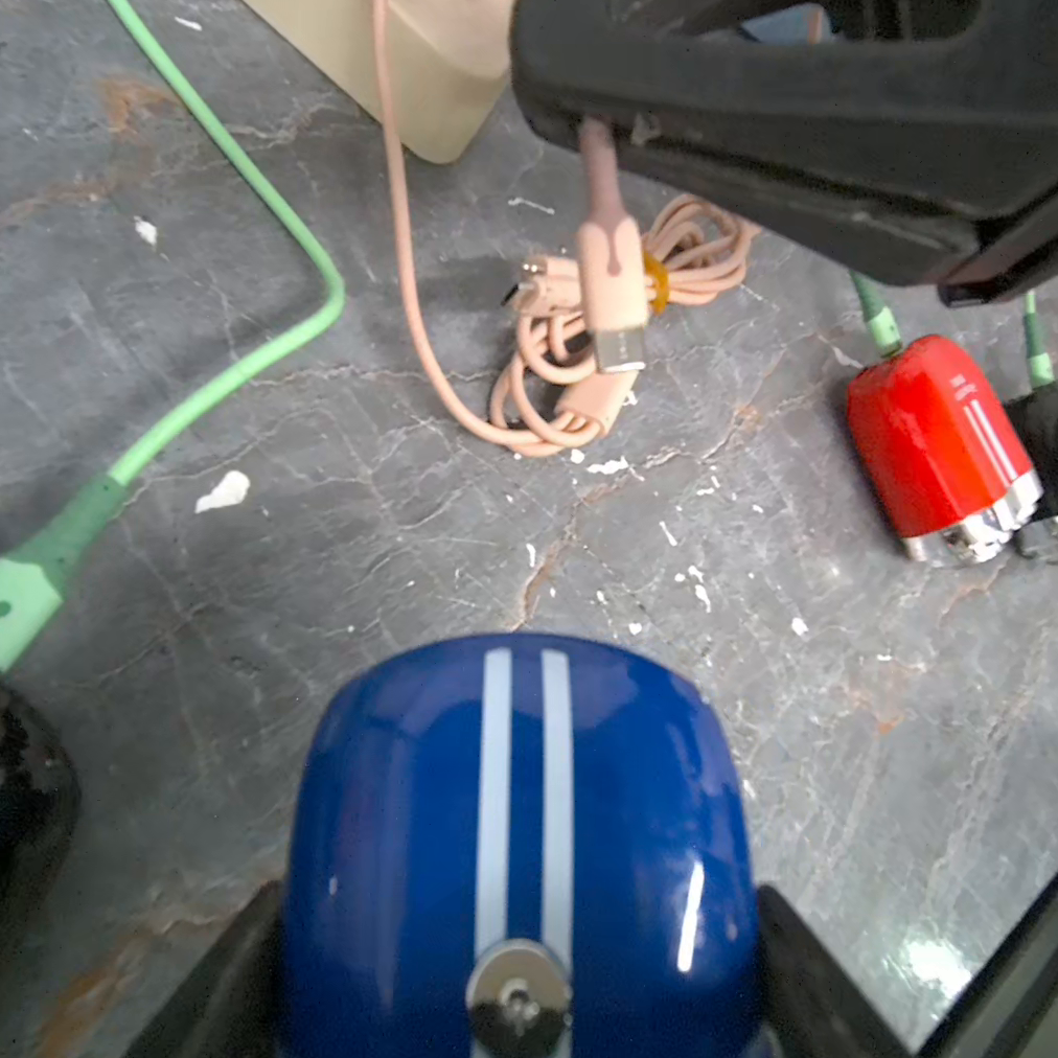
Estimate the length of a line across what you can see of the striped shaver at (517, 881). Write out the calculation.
Real span ≈ 5.2 cm
Edges: (288, 881), (753, 881)
Span in the image = 753 - 288 = 465 px
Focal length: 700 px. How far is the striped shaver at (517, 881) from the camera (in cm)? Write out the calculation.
Depth = focal length · real span / span in the image = 700 · 5.2 / 465 = 7.8 cm
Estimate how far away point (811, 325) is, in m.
0.26
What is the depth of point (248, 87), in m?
0.17
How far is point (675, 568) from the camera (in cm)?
19.6
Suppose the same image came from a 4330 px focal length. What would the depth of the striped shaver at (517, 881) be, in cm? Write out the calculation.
Depth = focal length · real span / span in the image = 4330 · 5.2 / 465 = 48.4 cm
